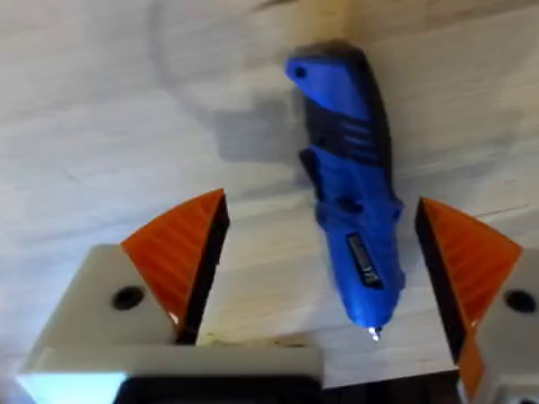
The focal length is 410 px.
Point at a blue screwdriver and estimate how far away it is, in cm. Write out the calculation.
Pixel: (349, 192)
Edges: (316, 197), (392, 184)
Apparent size = sqrt((392 - 316)**2 + (197 - 184)**2) = 77 px
True size ~ 4.7 cm
Distance = focal length * true size / apparent size = 410 * 4.7 / 77 = 25.0 cm
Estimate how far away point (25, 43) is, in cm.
23.4
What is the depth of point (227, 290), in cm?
33.0
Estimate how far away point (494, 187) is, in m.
0.288
